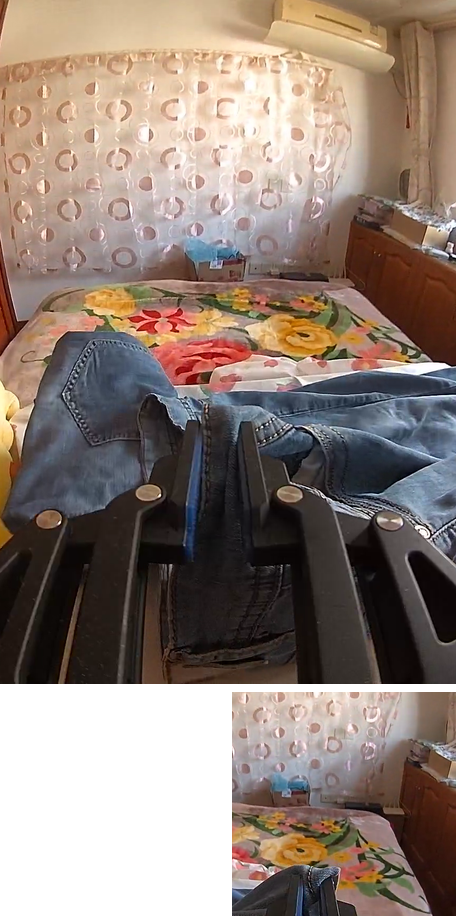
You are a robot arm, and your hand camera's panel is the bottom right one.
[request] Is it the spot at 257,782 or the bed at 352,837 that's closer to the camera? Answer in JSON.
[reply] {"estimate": "bed at 352,837"}
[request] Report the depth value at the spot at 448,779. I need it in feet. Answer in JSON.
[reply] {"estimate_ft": 4.7}
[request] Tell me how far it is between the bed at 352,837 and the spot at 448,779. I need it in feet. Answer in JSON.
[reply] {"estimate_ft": 2.4}
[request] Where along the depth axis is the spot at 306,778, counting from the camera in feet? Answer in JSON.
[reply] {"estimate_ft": 6.6}
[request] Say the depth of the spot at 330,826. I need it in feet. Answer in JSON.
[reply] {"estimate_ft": 4.0}
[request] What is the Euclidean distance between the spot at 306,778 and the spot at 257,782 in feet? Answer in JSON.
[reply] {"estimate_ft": 1.4}
